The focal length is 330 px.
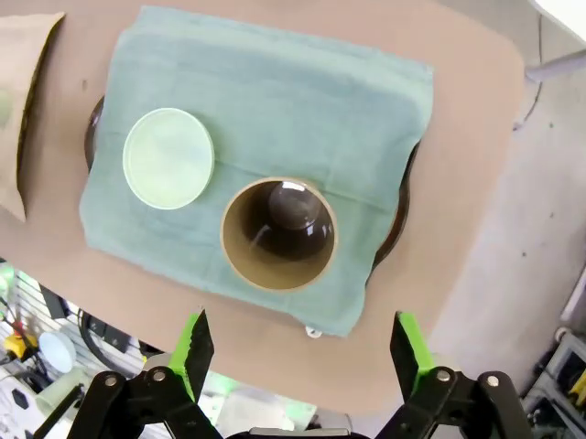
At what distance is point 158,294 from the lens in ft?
1.457

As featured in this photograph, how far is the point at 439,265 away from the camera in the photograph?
39.9cm

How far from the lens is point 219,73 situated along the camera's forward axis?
0.362 meters

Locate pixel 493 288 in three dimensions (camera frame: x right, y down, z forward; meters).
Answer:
(0.876, 0.274, 1.287)

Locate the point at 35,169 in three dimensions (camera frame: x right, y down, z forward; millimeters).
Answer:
(-430, -95, 419)

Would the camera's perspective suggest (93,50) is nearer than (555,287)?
Yes

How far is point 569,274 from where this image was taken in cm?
123.0

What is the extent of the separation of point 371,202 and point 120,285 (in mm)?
378

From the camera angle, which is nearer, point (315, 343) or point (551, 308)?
point (315, 343)

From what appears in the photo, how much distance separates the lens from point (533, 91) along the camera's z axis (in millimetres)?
1081

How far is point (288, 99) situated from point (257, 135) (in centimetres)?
5.6

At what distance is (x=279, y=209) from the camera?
38.2 centimetres

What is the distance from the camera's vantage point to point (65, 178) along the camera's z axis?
1.370 feet

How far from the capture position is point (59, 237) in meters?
0.441

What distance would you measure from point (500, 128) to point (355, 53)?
202 mm

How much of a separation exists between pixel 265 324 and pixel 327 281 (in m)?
0.108

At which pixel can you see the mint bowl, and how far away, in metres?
[169, 158], 0.354 metres

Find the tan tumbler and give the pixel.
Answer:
[279, 233]
